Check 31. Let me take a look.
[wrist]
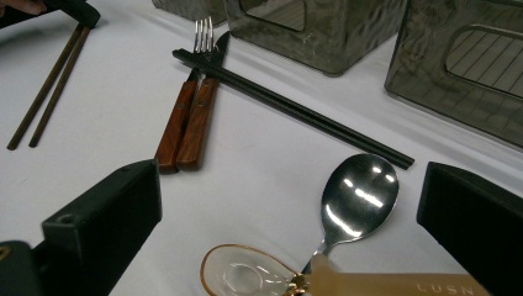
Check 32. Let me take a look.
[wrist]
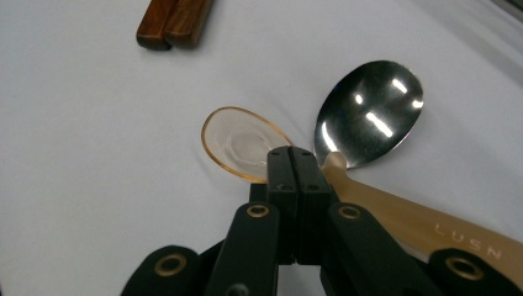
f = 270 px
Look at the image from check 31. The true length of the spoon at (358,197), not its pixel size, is 5.3 cm.
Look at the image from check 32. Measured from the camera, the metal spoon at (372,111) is 11.2 cm away.
